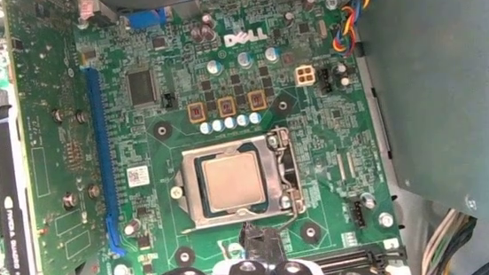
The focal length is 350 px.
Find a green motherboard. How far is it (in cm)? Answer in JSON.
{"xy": [230, 102], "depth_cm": 21.1}
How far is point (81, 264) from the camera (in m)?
0.174
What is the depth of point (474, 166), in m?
0.130
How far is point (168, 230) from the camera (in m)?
0.207
